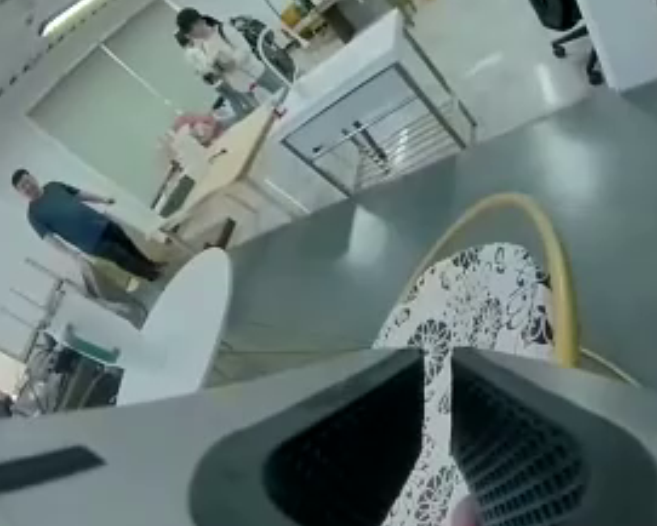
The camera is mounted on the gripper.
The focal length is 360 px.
1. How far from the camera would you say pixel 250,427 is?
7.7cm
2. the depth at pixel 476,406?
9.4cm
3. If you measured from the camera, how much farther would pixel 418,372 be than pixel 527,418?
3.1cm
4. How far from the camera would you say pixel 415,435 is?
10.9cm
